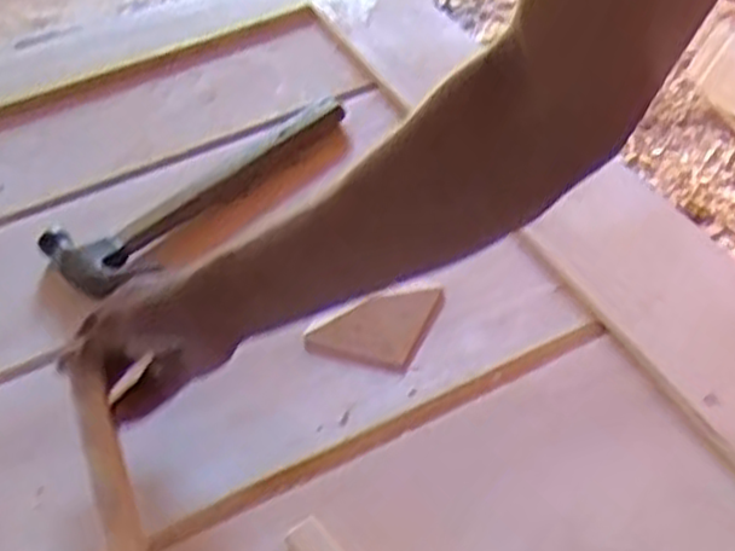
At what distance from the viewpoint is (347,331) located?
697 millimetres

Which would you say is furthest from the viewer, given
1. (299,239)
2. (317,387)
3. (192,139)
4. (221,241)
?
(192,139)

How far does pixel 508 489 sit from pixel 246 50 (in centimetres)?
63.2

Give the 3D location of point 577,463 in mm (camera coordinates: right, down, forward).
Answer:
(145, 130, 595)

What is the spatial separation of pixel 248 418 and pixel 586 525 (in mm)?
254

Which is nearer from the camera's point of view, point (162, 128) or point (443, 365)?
point (443, 365)

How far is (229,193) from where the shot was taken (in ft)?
2.801

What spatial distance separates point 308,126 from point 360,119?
0.214 ft

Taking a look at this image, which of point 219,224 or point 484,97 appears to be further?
point 219,224

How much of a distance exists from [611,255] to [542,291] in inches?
2.50

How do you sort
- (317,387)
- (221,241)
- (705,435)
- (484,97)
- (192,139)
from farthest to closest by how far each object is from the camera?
(192,139)
(221,241)
(317,387)
(705,435)
(484,97)

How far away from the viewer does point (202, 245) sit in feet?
2.659

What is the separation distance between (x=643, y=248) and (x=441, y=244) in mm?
271

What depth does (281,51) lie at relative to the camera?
3.350 ft

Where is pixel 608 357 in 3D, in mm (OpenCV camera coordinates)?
(184, 62, 652)

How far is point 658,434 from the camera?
23.61 inches

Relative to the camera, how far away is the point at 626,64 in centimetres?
42.7

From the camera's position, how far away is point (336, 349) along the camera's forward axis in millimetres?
693

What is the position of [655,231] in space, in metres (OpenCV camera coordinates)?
(0.243, -0.037, 0.718)

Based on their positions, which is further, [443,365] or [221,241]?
[221,241]

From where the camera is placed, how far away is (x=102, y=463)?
1.988ft

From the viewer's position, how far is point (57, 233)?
0.825 meters

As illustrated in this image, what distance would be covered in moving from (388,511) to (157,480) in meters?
0.164
